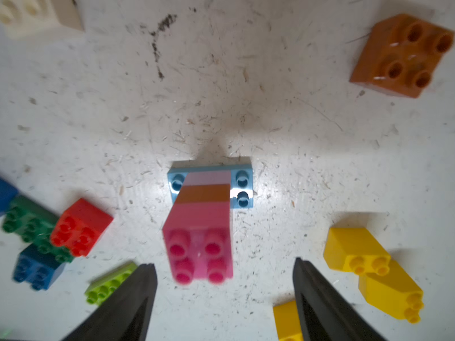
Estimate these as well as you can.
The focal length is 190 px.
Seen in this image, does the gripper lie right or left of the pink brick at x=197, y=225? Right
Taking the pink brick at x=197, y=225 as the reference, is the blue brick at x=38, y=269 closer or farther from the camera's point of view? Farther
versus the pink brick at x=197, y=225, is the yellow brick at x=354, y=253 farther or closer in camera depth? Farther
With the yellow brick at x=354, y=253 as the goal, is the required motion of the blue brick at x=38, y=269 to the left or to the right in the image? Right
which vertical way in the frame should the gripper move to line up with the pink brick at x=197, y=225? Up
